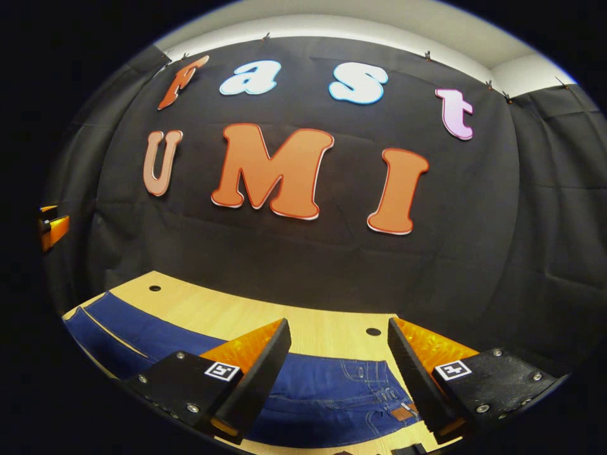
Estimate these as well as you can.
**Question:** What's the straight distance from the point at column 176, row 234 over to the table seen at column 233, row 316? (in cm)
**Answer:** 43.6 cm

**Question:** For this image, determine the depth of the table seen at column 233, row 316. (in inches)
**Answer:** 24.2 in

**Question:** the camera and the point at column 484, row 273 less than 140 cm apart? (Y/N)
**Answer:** Y

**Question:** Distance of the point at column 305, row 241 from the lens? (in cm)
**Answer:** 68.4 cm

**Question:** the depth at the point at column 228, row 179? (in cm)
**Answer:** 64.9 cm

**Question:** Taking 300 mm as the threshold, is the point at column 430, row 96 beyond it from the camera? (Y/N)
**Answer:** Y

